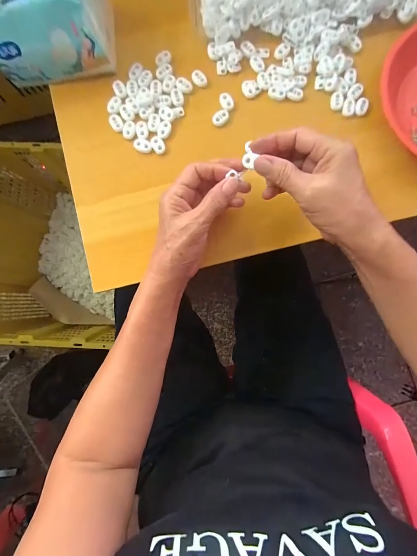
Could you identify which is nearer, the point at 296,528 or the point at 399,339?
the point at 296,528

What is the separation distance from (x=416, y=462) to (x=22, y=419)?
103.9 centimetres

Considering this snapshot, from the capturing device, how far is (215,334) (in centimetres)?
84.6

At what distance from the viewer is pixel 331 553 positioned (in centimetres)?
18.3

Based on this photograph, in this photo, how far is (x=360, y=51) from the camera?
367 mm

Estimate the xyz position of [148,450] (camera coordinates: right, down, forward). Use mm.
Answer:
(-95, 271, 421)

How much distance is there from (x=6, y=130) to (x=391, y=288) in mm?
1117

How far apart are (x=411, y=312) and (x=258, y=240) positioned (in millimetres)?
181

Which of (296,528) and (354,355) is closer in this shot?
(296,528)

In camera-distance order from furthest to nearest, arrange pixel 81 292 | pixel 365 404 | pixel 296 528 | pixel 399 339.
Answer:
pixel 81 292 → pixel 365 404 → pixel 399 339 → pixel 296 528

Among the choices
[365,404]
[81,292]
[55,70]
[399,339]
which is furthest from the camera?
[81,292]

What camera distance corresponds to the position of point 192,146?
34.6cm

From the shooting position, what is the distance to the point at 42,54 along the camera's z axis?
0.314 metres

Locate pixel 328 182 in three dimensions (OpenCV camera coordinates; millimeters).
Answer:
(105, -84, 237)

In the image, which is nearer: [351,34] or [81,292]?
[351,34]

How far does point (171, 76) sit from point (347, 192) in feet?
0.893

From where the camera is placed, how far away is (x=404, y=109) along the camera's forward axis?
1.137ft

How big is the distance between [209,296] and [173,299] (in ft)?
1.845

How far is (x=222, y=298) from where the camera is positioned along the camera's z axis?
0.854m

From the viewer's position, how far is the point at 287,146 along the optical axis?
25.8 centimetres

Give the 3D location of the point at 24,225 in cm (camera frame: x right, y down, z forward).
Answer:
(-50.1, -14.1, 73.0)

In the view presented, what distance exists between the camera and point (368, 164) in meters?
0.344
